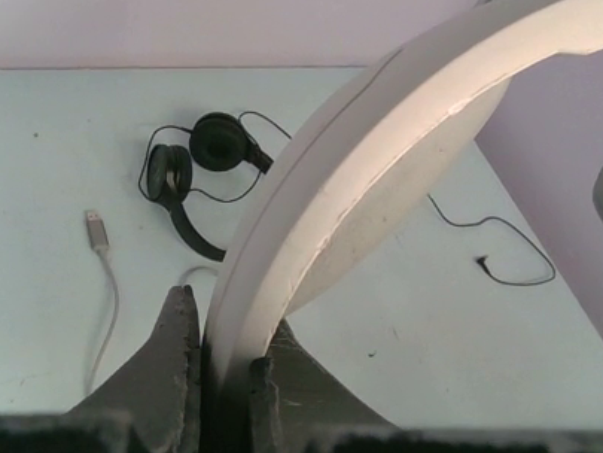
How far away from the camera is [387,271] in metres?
0.815

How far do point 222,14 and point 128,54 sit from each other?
13.3 centimetres

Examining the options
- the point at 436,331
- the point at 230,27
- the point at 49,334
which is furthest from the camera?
the point at 230,27

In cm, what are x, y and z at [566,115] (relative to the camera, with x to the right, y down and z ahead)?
(38.0, -16.1, 96.5)

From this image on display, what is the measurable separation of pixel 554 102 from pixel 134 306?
0.688 m

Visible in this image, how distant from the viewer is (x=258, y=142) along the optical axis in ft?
2.787

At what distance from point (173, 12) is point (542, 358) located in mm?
638

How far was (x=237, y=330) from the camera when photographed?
0.325 feet

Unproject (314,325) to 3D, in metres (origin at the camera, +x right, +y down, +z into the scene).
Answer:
(0.013, 0.111, 0.726)

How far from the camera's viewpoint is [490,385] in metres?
0.782

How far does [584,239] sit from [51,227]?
2.411 ft

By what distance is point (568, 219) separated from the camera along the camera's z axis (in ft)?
3.204

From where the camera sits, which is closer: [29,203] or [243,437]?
[243,437]

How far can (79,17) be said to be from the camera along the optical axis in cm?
73.6

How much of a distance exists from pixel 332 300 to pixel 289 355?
657 millimetres

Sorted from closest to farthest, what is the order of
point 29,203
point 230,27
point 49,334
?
point 49,334
point 29,203
point 230,27

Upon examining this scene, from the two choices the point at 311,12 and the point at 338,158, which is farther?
the point at 311,12

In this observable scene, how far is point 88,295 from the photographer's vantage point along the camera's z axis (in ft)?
2.072

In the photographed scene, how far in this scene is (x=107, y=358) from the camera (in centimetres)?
60.5

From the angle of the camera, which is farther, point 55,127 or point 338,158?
point 55,127

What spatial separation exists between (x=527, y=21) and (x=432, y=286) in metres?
0.754

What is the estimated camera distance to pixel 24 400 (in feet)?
1.807

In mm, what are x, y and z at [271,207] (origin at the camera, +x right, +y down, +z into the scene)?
(-5, -3, 103)
